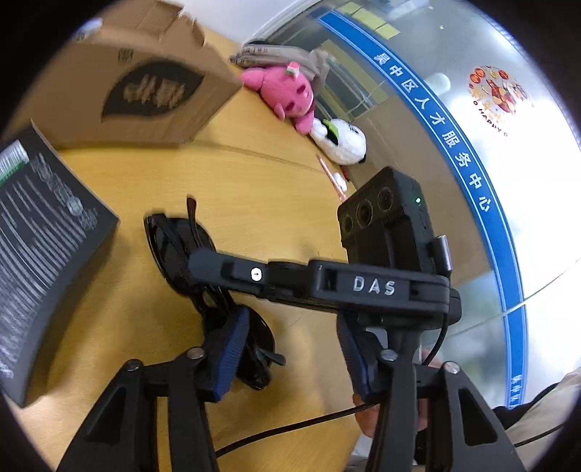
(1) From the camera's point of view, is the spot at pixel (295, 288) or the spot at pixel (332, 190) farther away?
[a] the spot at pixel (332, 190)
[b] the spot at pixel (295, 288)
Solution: [a]
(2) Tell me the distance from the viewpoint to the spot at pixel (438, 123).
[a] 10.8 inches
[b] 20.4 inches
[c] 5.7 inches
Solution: [b]
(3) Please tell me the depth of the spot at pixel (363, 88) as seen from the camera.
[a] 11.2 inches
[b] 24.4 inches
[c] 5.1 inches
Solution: [b]
